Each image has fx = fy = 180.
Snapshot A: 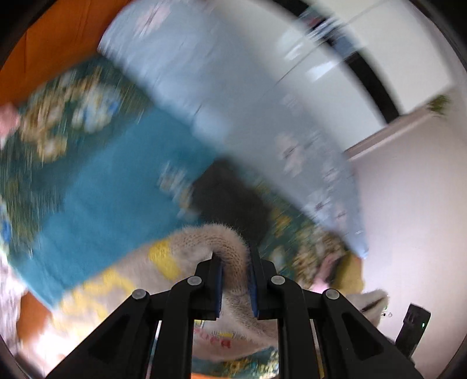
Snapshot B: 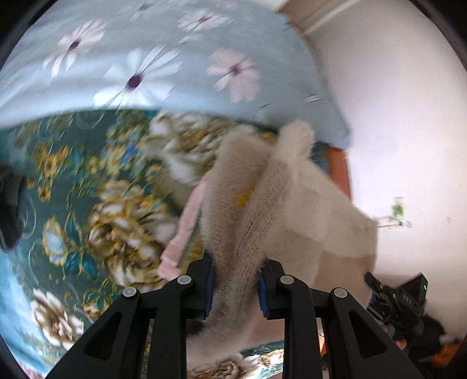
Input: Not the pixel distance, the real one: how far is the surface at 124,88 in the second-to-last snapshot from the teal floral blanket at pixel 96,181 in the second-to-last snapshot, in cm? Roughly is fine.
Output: 37
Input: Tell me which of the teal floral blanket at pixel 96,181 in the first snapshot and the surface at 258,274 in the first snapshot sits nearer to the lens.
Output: surface at 258,274 in the first snapshot
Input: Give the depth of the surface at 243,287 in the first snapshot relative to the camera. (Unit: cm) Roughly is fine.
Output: 9
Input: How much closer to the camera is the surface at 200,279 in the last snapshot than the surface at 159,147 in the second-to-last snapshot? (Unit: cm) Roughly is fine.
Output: 43
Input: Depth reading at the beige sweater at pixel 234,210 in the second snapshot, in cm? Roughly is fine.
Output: 11
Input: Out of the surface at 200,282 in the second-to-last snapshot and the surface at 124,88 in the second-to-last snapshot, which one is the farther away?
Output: surface at 124,88 in the second-to-last snapshot
